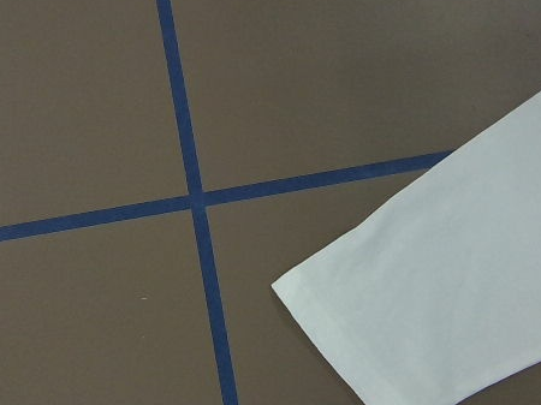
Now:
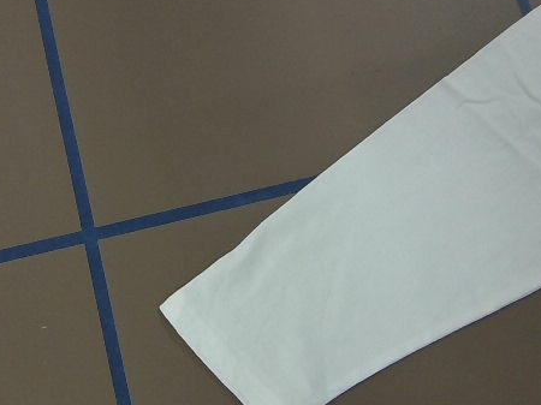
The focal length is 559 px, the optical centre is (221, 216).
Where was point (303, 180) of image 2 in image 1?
[440, 154]
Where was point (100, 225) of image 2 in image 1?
[209, 190]
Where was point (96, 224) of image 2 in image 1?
[205, 188]
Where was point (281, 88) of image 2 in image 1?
[416, 50]
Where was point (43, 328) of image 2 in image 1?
[144, 299]
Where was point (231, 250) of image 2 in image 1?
[353, 227]
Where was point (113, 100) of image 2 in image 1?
[228, 53]
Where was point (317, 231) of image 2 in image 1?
[452, 212]
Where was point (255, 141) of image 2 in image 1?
[385, 107]
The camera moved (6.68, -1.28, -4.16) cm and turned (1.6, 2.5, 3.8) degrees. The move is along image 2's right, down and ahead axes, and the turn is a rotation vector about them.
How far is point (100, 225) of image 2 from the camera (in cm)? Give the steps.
Same point in image 1: (209, 190)
Lens distortion: small
With the camera's turn undone = (209, 190) rotated by (-1.6, -2.5, -3.8) degrees = (183, 207)
Shift in x = 183 - 100 = 83 px
Pixels from centre = 183 - 221 = -38 px
Depth = (focal length · move right - pixels from centre · move ahead) / shift = (559 · 6.68 - (-38) · (-4.16)) / 83 = (3734.12 - 158.08) / 83 = 3576.04 / 83 = 43.1 cm
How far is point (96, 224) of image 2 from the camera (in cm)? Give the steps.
Same point in image 1: (205, 188)
Lens distortion: small
With the camera's turn undone = (205, 188) rotated by (-1.6, -2.5, -3.8) degrees = (179, 206)
Shift in x = 179 - 96 = 83 px
Pixels from centre = 179 - 221 = -42 px
Depth = (focal length · move right - pixels from centre · move ahead) / shift = (559 · 6.68 - (-42) · (-4.16)) / 83 = (3734.12 - 174.72) / 83 = 3559.4 / 83 = 42.9 cm
